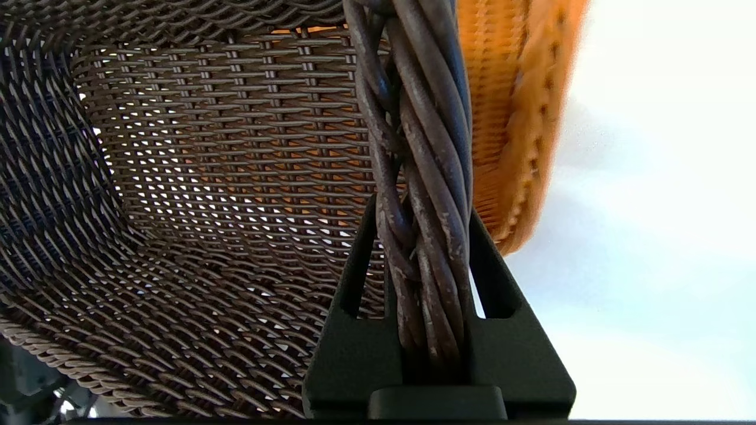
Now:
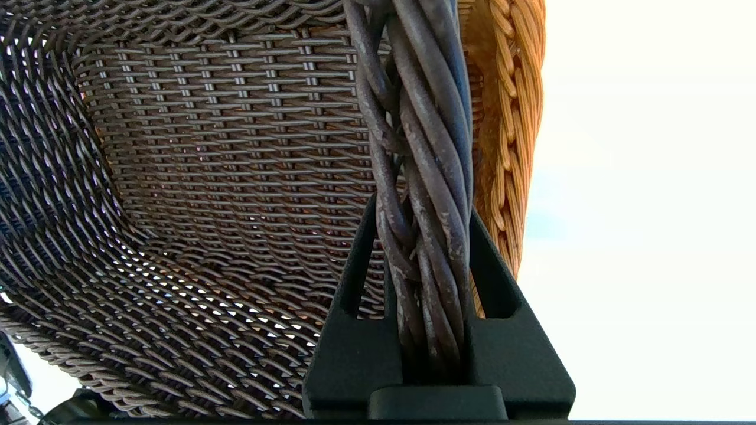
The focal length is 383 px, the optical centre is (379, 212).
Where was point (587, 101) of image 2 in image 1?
[615, 46]
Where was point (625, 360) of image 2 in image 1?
[631, 321]
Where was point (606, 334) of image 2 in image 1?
[614, 292]
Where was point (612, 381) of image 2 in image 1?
[615, 343]
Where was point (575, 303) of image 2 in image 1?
[585, 258]
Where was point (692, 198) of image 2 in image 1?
[712, 146]
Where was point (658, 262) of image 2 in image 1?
[672, 215]
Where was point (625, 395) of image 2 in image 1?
[627, 359]
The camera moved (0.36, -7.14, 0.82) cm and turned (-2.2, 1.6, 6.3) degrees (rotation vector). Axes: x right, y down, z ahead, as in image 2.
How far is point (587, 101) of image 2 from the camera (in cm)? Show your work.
Same point in image 1: (615, 46)
Lens distortion: small
Without the rotation = (615, 46) rotated by (2.2, -1.6, -6.3) degrees = (584, 7)
Disparity in y = 7 - 101 = -94 px
Pixels from centre = 7 - 212 = -205 px
Depth = (focal length · move down - pixels from centre · move ahead) / disparity = (383 · (-7.14) - (-205) · 0.82) / (-94) = (-2734.62 - (-168.1)) / (-94) = -2566.52 / (-94) = 27.3 cm
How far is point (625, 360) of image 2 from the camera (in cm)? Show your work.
Same point in image 1: (631, 321)
Lens distortion: small
Without the rotation = (631, 321) rotated by (2.2, -1.6, -6.3) degrees = (623, 277)
Disparity in y = 277 - 360 = -83 px
Pixels from centre = 277 - 212 = 65 px
Depth = (focal length · move down - pixels from centre · move ahead) / disparity = (383 · (-7.14) - 65 · 0.82) / (-83) = (-2734.62 - 53.3) / (-83) = -2787.92 / (-83) = 33.6 cm
